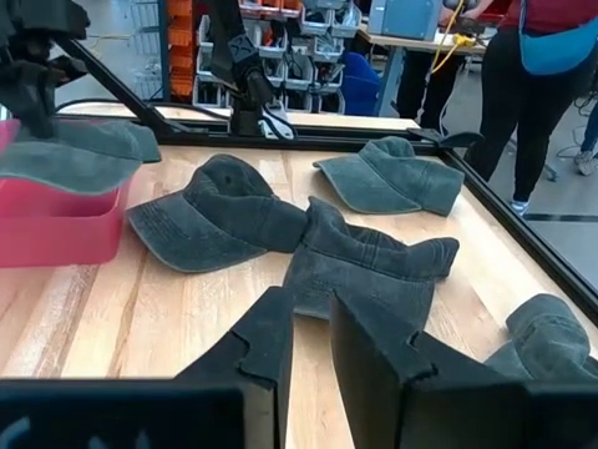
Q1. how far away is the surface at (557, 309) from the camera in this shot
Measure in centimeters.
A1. 38.9 centimeters

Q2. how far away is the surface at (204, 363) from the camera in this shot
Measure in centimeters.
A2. 6.2 centimeters

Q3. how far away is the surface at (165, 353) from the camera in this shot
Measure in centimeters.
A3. 34.7 centimeters

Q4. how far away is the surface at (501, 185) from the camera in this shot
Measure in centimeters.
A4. 260.3 centimeters

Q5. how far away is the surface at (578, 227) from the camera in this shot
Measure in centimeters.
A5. 234.4 centimeters

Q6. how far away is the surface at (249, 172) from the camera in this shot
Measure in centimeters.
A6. 52.4 centimeters

